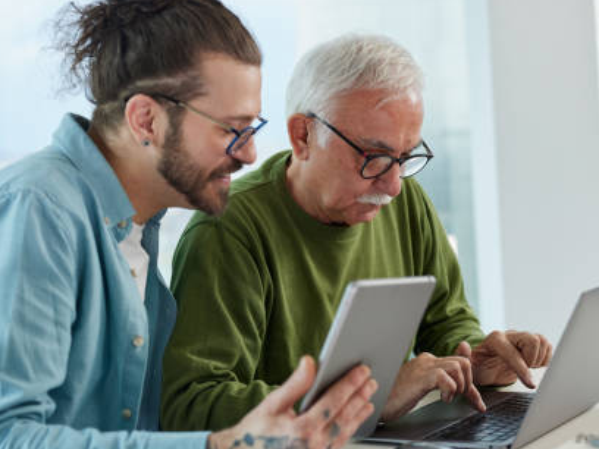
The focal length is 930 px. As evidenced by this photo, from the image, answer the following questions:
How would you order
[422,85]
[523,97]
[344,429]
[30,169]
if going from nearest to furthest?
[344,429] → [30,169] → [422,85] → [523,97]

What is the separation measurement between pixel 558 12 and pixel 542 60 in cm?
19

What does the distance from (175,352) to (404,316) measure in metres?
0.47

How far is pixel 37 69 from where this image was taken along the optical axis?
378 cm

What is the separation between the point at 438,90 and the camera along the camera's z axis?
388cm

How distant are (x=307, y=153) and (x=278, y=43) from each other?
193 cm

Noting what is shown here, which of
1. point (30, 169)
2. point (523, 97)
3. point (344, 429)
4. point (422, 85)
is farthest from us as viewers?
point (523, 97)

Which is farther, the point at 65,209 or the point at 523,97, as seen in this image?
the point at 523,97

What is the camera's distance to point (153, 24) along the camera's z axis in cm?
152

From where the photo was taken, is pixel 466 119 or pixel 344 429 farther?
pixel 466 119

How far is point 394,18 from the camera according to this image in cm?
388

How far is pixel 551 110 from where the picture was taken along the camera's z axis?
344cm

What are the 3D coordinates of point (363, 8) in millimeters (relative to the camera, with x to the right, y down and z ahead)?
(264, -895, 3853)

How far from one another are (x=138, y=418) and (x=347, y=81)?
0.76m

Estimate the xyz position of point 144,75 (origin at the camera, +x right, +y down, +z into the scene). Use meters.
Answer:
(-0.25, -0.24, 1.51)

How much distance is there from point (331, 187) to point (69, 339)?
0.76 meters

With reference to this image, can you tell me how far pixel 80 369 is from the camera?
133 centimetres

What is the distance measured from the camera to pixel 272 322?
5.91 feet

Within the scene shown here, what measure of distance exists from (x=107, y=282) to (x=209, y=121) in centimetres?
32

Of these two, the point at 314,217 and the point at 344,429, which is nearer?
the point at 344,429

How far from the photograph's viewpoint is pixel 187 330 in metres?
1.58

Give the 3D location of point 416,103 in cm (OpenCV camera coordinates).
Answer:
(23, -24, 186)

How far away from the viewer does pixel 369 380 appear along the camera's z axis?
1.14m
